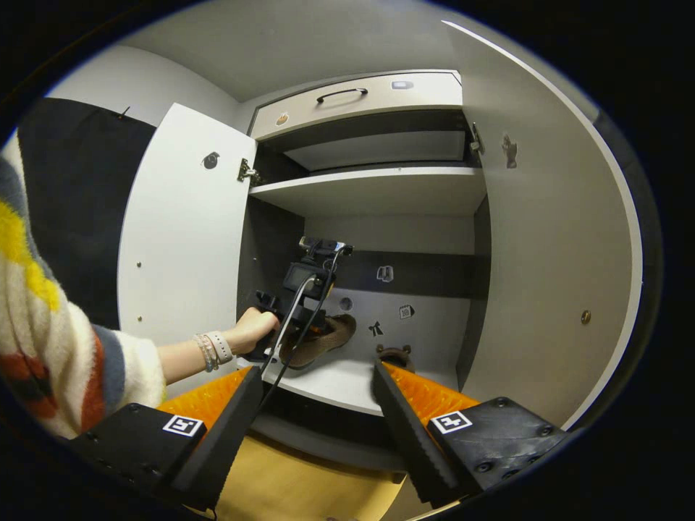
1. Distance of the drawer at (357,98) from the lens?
I'd say 37.6 centimeters.
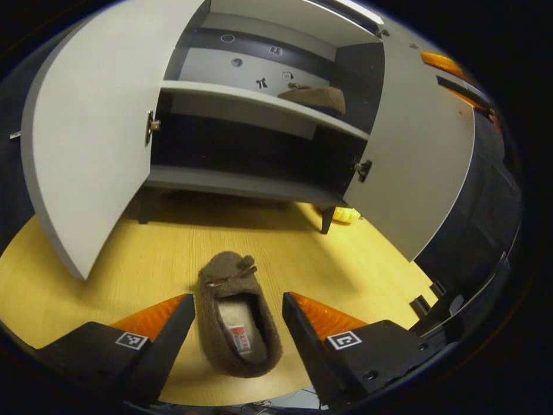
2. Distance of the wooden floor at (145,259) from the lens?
I'd say 26.1 centimeters.
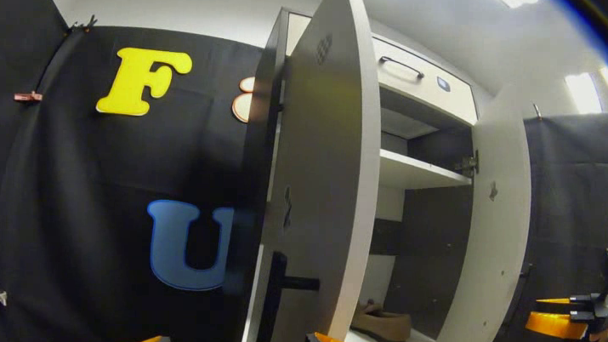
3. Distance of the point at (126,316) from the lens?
I'd say 62.8 centimeters.
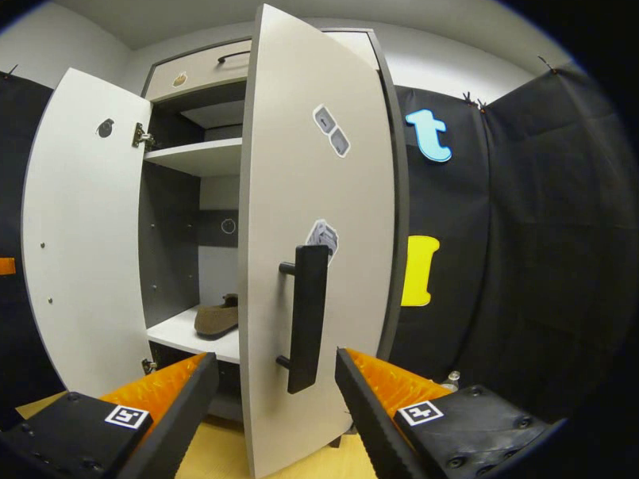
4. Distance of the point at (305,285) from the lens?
I'd say 18.7 centimeters.
